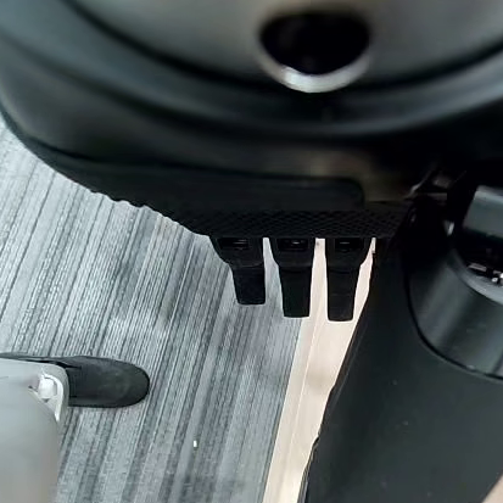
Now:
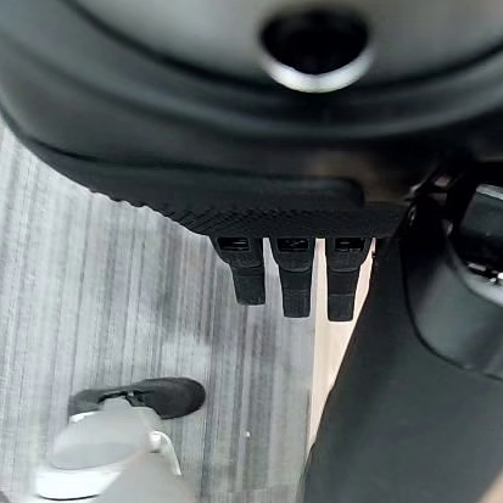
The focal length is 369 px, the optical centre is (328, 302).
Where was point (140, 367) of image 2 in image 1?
[78, 340]
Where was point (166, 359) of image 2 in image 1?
[111, 337]
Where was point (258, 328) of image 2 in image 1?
[231, 322]
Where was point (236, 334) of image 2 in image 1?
[203, 324]
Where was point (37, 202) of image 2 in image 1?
[4, 141]
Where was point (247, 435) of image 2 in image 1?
[194, 445]
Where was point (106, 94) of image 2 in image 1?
on the gripper
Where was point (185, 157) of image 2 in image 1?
on the gripper
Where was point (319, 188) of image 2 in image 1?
on the gripper
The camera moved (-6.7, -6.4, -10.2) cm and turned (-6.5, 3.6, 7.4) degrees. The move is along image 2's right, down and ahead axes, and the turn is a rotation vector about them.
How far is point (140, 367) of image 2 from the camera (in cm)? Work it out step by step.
In image 1: (78, 340)
Lens distortion: small
Without the rotation = (78, 340) rotated by (6.5, -3.6, -7.4) degrees = (50, 333)
Shift in x = 50 − 140 = -90 px
Pixels from centre = 50 − 328 = -278 px
Depth = (focal length × move right − pixels from centre × move ahead) / shift = (369 × (-6.7) − (-278) × (-10.2)) / (-90) = (-2472.3 − 2835.6) / (-90) = -5307.9 / (-90) = 59.0 cm
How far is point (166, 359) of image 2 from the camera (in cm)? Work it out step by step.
In image 1: (111, 337)
Lens distortion: small
Without the rotation = (111, 337) rotated by (6.5, -3.6, -7.4) degrees = (85, 326)
Shift in x = 85 − 166 = -81 px
Pixels from centre = 85 − 328 = -243 px
Depth = (focal length × move right − pixels from centre × move ahead) / shift = (369 × (-6.7) − (-243) × (-10.2)) / (-81) = (-2472.3 − 2478.6) / (-81) = -4950.9 / (-81) = 61.1 cm
